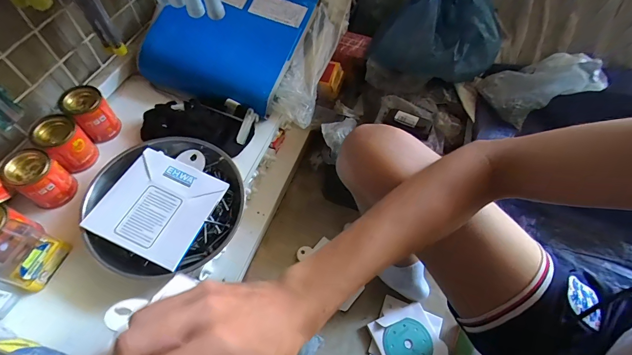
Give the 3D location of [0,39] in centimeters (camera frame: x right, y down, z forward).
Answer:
(-38.5, -16.9, 39.5)

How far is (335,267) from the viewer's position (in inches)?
10.57

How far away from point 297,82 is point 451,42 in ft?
1.411

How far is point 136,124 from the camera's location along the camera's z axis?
0.504m

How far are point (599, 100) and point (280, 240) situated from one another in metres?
0.860

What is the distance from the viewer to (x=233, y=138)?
0.505 metres

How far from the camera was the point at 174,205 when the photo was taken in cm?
42.5

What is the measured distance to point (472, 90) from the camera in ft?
2.670

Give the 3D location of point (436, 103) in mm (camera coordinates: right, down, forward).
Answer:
(309, -190, 832)

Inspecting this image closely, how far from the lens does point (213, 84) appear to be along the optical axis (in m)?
0.548

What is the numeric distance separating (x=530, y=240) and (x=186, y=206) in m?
0.434

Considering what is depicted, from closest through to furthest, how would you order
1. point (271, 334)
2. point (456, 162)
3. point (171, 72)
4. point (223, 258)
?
point (271, 334)
point (456, 162)
point (171, 72)
point (223, 258)

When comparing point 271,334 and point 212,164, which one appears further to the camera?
point 212,164

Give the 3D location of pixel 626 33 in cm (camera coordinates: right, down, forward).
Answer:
(82.3, -38.2, 85.9)

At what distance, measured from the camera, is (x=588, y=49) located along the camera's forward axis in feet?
2.915

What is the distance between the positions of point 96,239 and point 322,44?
1.632ft

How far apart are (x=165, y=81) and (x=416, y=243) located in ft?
1.610

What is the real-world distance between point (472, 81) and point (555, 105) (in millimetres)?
211

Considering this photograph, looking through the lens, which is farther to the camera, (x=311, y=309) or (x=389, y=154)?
(x=389, y=154)

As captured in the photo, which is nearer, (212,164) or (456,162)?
(456,162)

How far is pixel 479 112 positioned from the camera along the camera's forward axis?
814 millimetres

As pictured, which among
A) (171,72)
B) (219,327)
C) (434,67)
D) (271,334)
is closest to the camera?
(219,327)

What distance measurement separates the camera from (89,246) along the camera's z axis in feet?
1.281
